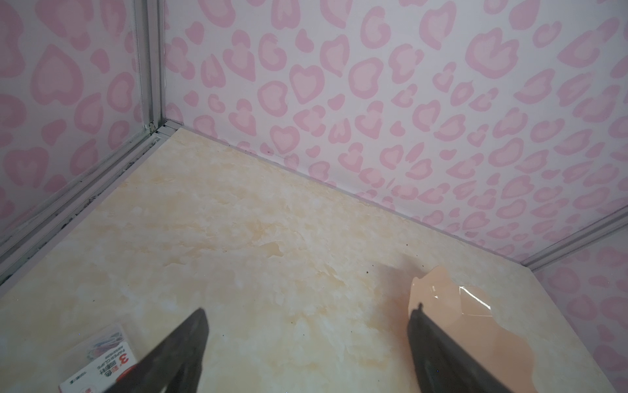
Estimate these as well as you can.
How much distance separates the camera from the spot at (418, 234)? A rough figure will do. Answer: 59 centimetres
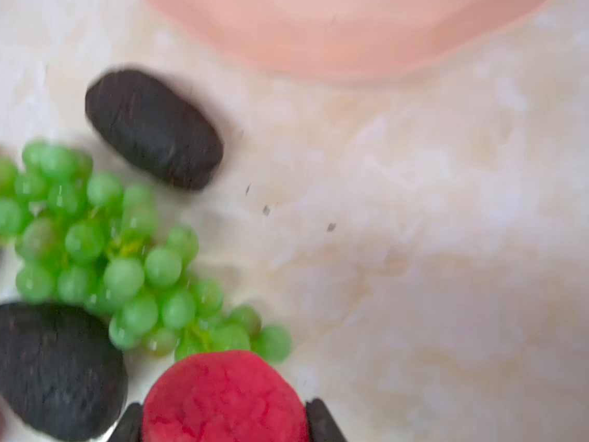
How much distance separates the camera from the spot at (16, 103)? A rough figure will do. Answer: 21 centimetres
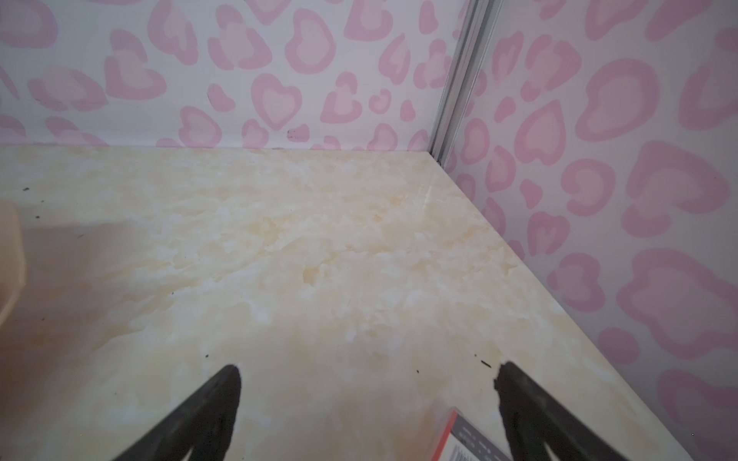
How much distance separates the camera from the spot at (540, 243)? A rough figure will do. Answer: 34 centimetres
